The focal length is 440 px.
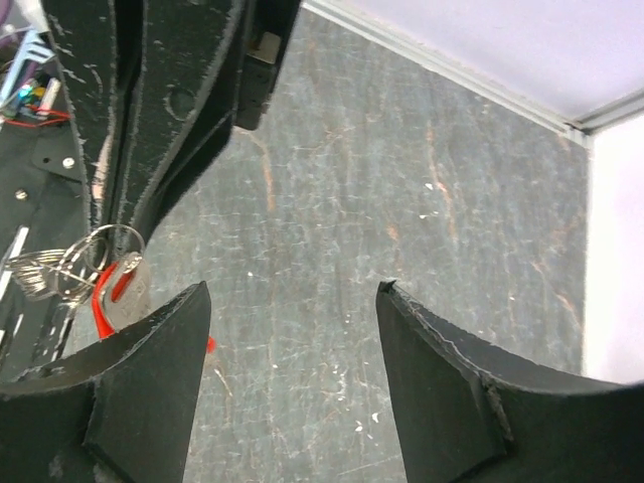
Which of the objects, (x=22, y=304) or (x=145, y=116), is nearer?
(x=145, y=116)

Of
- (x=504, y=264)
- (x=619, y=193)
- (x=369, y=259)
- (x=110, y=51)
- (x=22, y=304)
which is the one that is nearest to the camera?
(x=110, y=51)

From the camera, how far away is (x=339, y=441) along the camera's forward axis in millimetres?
496

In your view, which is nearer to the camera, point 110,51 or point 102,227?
point 110,51

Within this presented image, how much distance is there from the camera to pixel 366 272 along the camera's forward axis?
550 millimetres

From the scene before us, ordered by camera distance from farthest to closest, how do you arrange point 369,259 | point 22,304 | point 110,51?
point 369,259
point 22,304
point 110,51

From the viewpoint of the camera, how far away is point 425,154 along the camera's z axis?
0.62 meters

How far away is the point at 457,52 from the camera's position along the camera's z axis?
2.337 ft

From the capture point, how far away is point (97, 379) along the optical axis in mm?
67

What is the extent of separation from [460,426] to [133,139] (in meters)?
0.11

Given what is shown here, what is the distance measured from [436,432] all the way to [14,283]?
429 mm

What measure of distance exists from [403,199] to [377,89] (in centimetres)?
16.0

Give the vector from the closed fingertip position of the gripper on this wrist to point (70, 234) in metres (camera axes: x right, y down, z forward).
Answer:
(-0.238, -0.024, 0.265)

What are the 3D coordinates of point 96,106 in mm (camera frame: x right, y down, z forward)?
(-63, -38, 117)

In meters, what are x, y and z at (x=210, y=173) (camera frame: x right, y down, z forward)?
(-0.126, -0.077, 0.487)

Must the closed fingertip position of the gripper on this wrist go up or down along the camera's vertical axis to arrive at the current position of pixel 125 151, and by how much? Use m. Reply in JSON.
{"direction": "up", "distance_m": 0.044}

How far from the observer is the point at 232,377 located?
458 millimetres

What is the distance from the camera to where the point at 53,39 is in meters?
0.10

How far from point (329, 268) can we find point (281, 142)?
165 millimetres

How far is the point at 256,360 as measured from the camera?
47.2cm

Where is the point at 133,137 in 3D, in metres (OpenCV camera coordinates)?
(-0.054, -0.030, 0.122)

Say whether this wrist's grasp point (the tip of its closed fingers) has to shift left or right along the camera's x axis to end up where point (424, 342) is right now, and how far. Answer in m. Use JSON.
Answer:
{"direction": "right", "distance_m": 0.032}

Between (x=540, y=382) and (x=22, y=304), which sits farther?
(x=22, y=304)

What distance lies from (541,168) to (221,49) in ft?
2.38

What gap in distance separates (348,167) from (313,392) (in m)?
0.28

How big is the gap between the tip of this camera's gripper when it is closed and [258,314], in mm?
345

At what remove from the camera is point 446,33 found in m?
0.69
